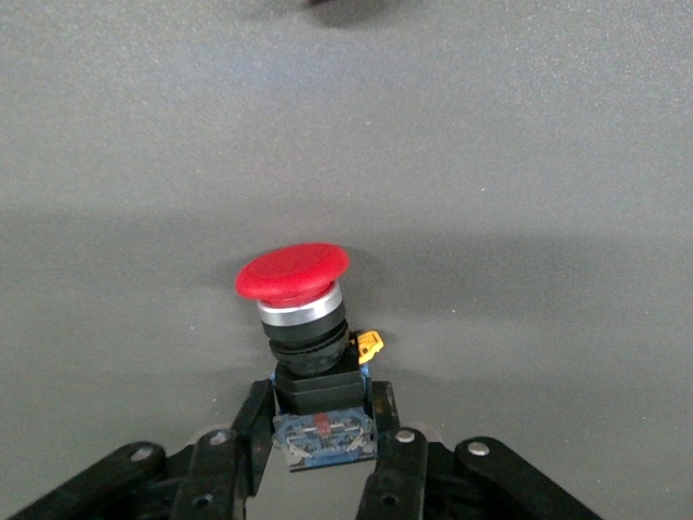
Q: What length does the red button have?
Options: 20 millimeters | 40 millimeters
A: 40 millimeters
